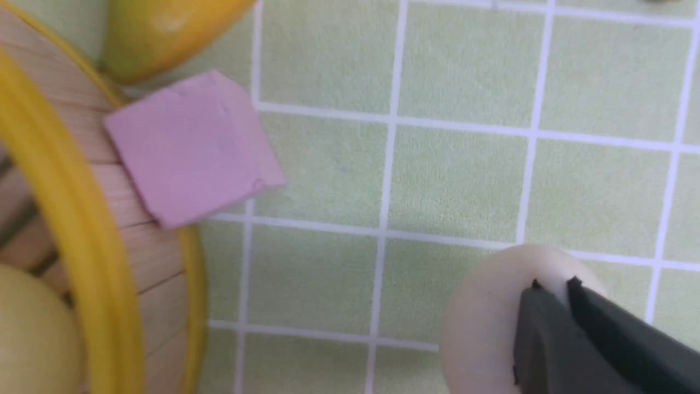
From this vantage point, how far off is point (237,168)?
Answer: About 134 millimetres.
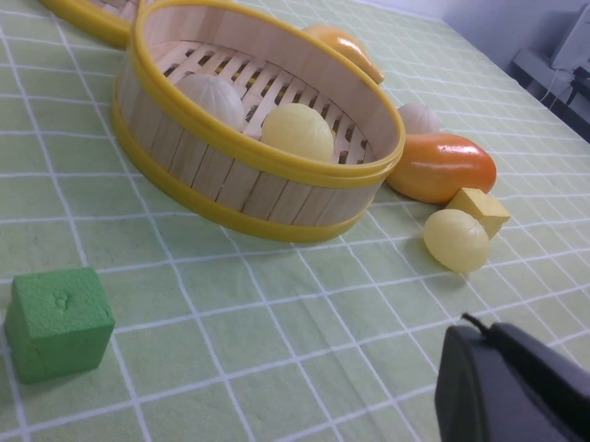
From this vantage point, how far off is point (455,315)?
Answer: About 402 millimetres.
